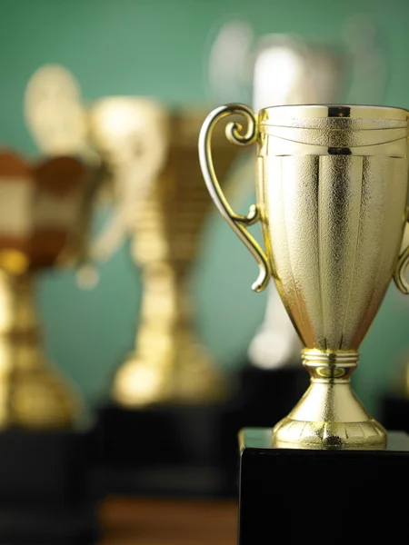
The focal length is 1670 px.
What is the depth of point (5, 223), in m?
0.82
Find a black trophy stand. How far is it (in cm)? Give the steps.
Pixel: (168, 450)
Endpoints: (99, 453), (237, 448)
Size in pixels = √((237 - 99)² + (453 - 448)²) = 138 px
Physical size ≈ 7.5 cm
Distance = focal length × physical size / size in pixels = 1670 × 7.5 / 138 = 90.8 cm
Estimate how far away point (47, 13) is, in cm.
113.3
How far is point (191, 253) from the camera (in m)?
0.93
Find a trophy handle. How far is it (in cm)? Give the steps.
Pixel: (215, 185)
Endpoints: (219, 107), (257, 291)
Size in pixels = √((257 - 219)² + (291 - 107)²) = 188 px
Physical size ≈ 6.6 cm
Distance = focal length × physical size / size in pixels = 1670 × 6.6 / 188 = 58.6 cm
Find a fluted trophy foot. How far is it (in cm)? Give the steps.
Pixel: (329, 435)
Endpoints: (273, 434), (385, 436)
Size in pixels = √((385 - 273)² + (436 - 434)²) = 112 px
Physical size ≈ 3.9 cm
Distance = focal length × physical size / size in pixels = 1670 × 3.9 / 112 = 58.2 cm
